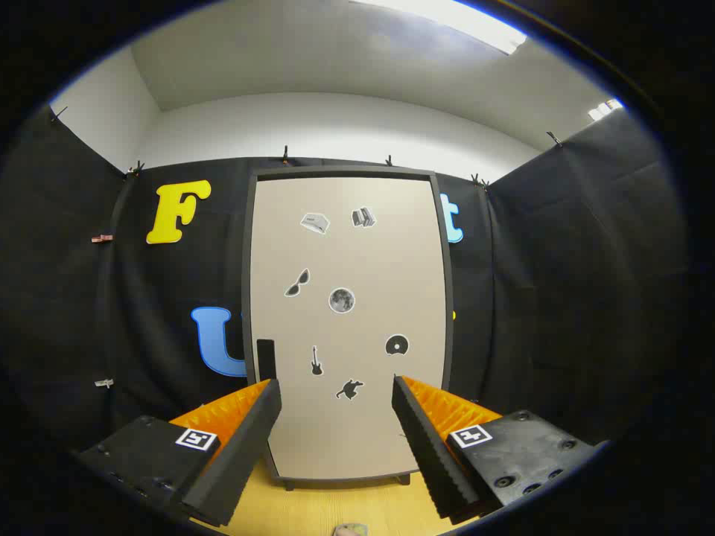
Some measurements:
Input: Depth reading at the spot at (302, 401), in cm? Round it. Digits only.
Output: 37
Input: Need depth of the closed cabinet door at (346, 321) from the camera. Measure in cm. Round it. Digits only.
Output: 41
Input: the spot at (347, 413) further than 50 cm from cam
Output: no
Input: Now determine: the spot at (501, 242) or the spot at (144, 304), which is farther from the camera?
Output: spot at (501, 242)
Input: Tell me which of the spot at (171, 150) and the spot at (153, 405) sits nearer to the lens.
Output: spot at (153, 405)
Input: Distance of the spot at (199, 260) from the lens, in cm? Round it. Digits only.
Output: 80
